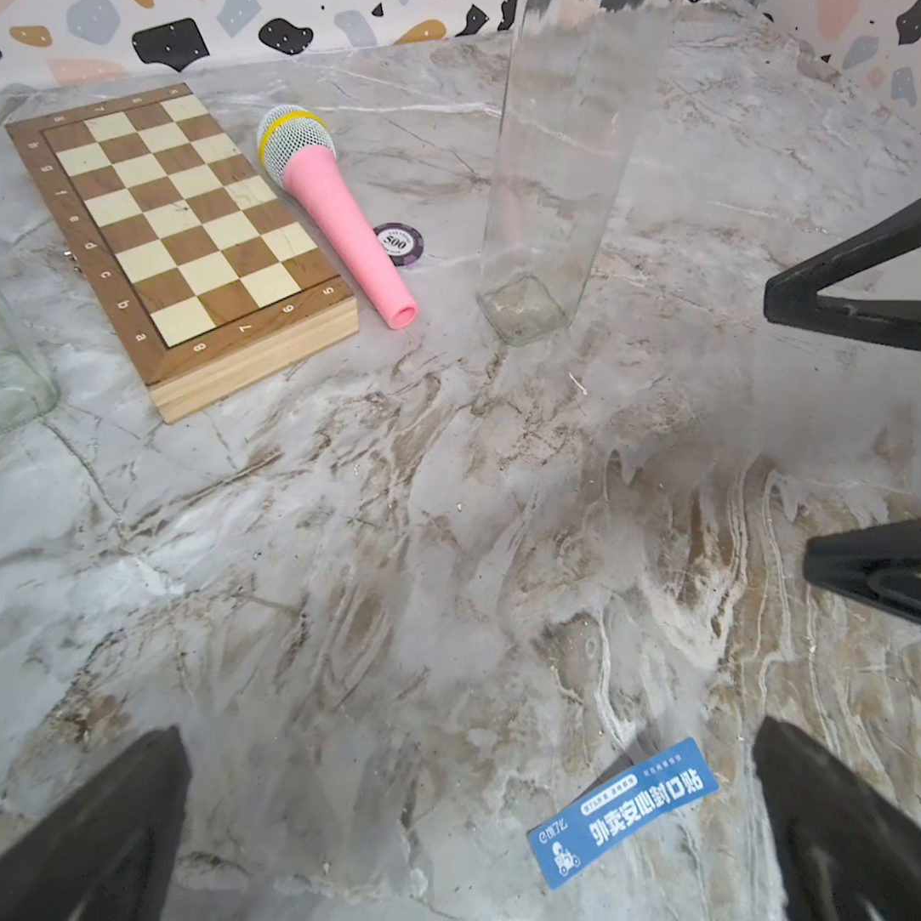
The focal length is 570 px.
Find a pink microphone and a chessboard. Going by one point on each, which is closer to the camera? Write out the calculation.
Pink microphone: at (298, 146), depth ~ 37.3 cm
Chessboard: at (224, 295), depth ~ 32.0 cm
Depths: 32.0 < 37.3
Closer: chessboard
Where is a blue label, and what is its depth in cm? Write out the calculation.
Pixel: (672, 781)
Edge pixels: (538, 861), (704, 761)
Span in pixels = sqrt((704 - 538)**2 + (861 - 761)**2) = 194 px
Actual span ~ 8.3 cm
Depth = focal length * actual span / span in pixels = 570 * 8.3 / 194 = 24.4 cm
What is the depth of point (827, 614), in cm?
29.7
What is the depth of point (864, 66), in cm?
63.3
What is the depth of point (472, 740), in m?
0.249
